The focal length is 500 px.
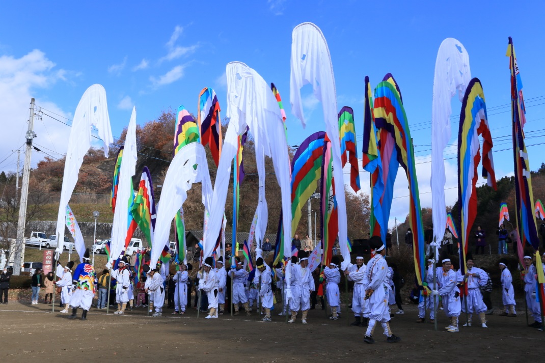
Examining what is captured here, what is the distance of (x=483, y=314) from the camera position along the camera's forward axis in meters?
11.8

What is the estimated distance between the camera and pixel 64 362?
707cm

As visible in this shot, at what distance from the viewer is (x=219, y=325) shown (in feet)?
38.9

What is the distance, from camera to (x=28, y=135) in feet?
83.5

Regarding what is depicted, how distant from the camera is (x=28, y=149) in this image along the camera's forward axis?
25.3 metres

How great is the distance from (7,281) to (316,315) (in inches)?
532

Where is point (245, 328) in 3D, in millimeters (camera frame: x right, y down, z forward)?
(-615, 3324, 11227)

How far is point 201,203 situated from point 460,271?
32414mm

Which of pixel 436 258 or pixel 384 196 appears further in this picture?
pixel 384 196

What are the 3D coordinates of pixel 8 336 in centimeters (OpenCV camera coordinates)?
(-521, 307, 981)

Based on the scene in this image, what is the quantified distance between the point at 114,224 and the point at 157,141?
46.8 metres

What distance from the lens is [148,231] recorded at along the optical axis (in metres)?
17.6

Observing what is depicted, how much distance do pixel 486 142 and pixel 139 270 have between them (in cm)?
1329

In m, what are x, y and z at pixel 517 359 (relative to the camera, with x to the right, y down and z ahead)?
(3.65, 2.65, 7.41)

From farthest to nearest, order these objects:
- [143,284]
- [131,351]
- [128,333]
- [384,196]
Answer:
[143,284]
[384,196]
[128,333]
[131,351]

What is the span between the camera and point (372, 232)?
503 inches

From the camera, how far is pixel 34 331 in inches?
420

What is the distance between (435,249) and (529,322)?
496 cm

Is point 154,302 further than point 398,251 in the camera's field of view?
No

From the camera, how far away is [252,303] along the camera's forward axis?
15.9 metres

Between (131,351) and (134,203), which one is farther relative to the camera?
(134,203)

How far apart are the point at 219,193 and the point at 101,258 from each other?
26.4 m

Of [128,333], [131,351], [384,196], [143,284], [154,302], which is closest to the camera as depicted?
[131,351]
